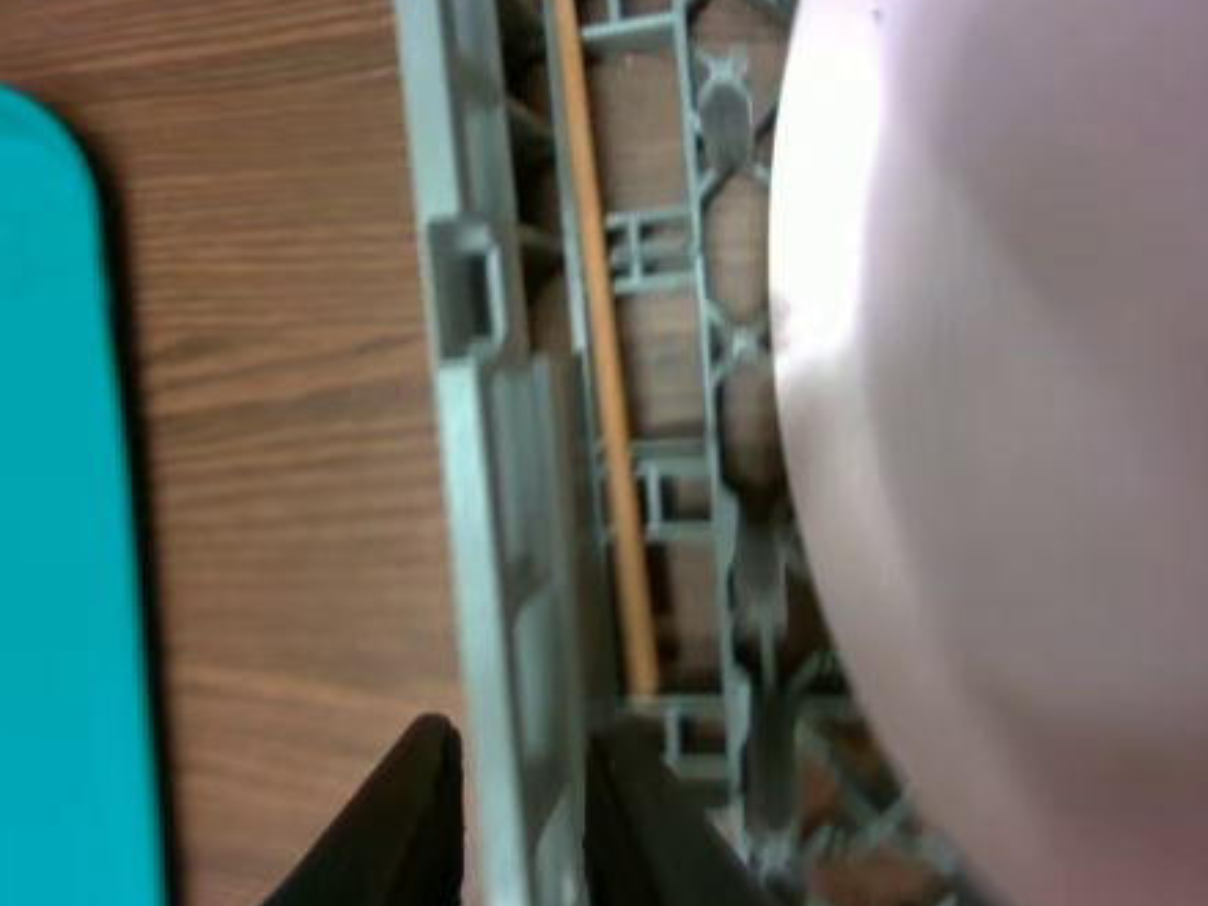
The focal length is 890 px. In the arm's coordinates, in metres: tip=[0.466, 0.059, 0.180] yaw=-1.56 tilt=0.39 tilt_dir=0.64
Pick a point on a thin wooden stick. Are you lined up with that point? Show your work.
Thin wooden stick: at (608, 369)
Going straight down, the gripper lands at: (660, 495)
Offset right in the picture ≈ -0.014 m
Offset up in the picture ≈ 0.036 m
Picture right, in the arm's axes = (cos(yaw), sin(yaw)) = (cos(-1.56), sin(-1.56)) = (0.011, -1.000)
Picture up, in the arm's axes = (-sin(yaw), cos(yaw)) = (1.000, 0.011)
Move = offset right × picture right + offset up × picture up = -0.014 × (0.011, -1.000) + 0.036 × (1.000, 0.011) = (0.036, 0.014) m
Goal = tip + move = (0.466, 0.059) + (0.036, 0.014) = (0.502, 0.073) m
Length of the move = √(0.036² + 0.014²) = 0.039 m
Lined up (within 0.02 m)? 0.039 ≥ 0.02, so no
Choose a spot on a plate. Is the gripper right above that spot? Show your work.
Plate: at (1102, 443)
Going straight down, the gripper lands at: (660, 495)
Offset right in the picture ≈ 0.110 m
Offset up in the picture ≈ 0.020 m
Picture right, in the arm's axes = (cos(yaw), sin(yaw)) = (cos(-1.56), sin(-1.56)) = (0.011, -1.000)
Picture up, in the arm's axes = (-sin(yaw), cos(yaw)) = (1.000, 0.011)
Move = offset right × picture right + offset up × picture up = 0.110 × (0.011, -1.000) + 0.020 × (1.000, 0.011) = (0.021, -0.110) m
Goal = tip + move = (0.466, 0.059) + (0.021, -0.110) = (0.487, -0.051) m
Length of the move = √(0.021² + (-0.110)²) = 0.112 m
Lined up (within 0.02 m)? 0.112 ≥ 0.02, so no
